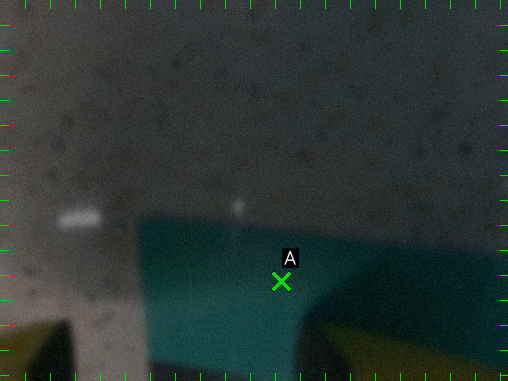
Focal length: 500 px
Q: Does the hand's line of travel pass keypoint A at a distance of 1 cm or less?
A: no
